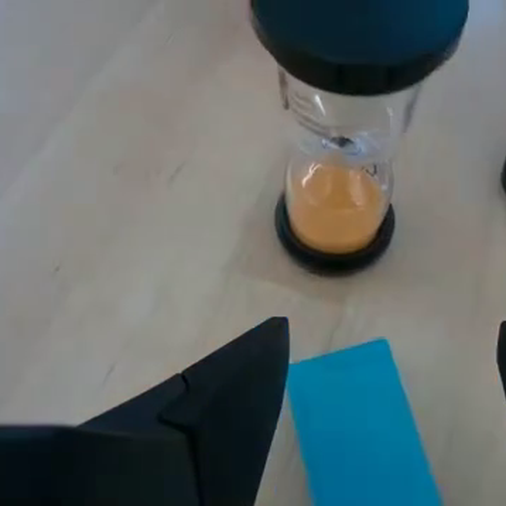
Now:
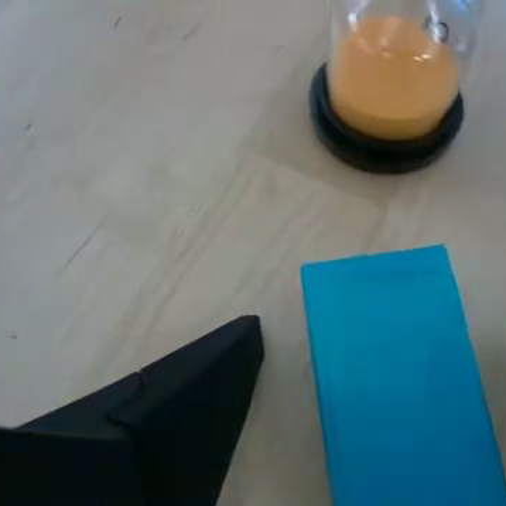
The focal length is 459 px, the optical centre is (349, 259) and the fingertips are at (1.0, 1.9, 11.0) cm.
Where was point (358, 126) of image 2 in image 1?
[314, 246]
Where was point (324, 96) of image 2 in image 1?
[286, 225]
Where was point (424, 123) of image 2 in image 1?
[364, 240]
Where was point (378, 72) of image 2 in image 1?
[324, 214]
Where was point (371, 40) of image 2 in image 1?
[317, 198]
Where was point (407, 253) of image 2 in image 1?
[359, 348]
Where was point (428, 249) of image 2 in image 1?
[374, 343]
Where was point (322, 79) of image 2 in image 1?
[284, 213]
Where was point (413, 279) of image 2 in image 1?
[364, 367]
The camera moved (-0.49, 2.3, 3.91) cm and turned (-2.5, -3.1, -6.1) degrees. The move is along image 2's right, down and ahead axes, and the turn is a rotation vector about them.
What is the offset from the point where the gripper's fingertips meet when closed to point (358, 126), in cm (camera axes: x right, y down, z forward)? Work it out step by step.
Match in image 1: (314, 246)
Lens distortion: small
Corrected for the turn = (314, 246) rotated by (2.5, 3.1, 6.1) degrees = (341, 224)
Parallax in y = 224 - 126 = 98 px
Pixels from centre = 224 - 259 = -35 px
Depth = (focal length * move down - pixels from centre * move ahead) / parallax = (459 * 2.3 - (-35) * 3.91) / 98 = (1055.7 - (-136.85)) / 98 = 1192.55 / 98 = 12.2 cm
Right of the camera = (x - centre x) * depth / focal length = (358 - 349) * 12.2 / 459 = 0.2 cm
Down from the camera = (y - centre y) * depth / focal length = (126 - 259) * 12.2 / 459 = -3.5 cm
From the fingertips = (right, down, depth) - fingertips = (0.2, -3.5, 12.2) - (1.0, 1.9, 11.0) = (-0.8, -5.4, 1.2) cm
Would closing now pinch that exact spot? no
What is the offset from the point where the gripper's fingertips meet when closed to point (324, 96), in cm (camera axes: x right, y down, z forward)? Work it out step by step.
Match in image 1: (286, 225)
Lens distortion: small
Corrected for the turn = (286, 225) rotated by (2.5, 3.1, 6.1) degrees = (316, 200)
Parallax in y = 200 - 96 = 104 px
Pixels from centre = 200 - 259 = -59 px
Depth = (focal length * move down - pixels from centre * move ahead) / parallax = (459 * 2.3 - (-59) * 3.91) / 104 = (1055.7 - (-230.69)) / 104 = 1286.39 / 104 = 12.4 cm
Right of the camera = (x - centre x) * depth / focal length = (324 - 349) * 12.4 / 459 = -0.7 cm
Down from the camera = (y - centre y) * depth / focal length = (96 - 259) * 12.4 / 459 = -4.4 cm
From the fingertips = (right, down, depth) - fingertips = (-0.7, -4.4, 12.4) - (1.0, 1.9, 11.0) = (-1.7, -6.3, 1.4) cm
Would closing now pinch that exact spot? no
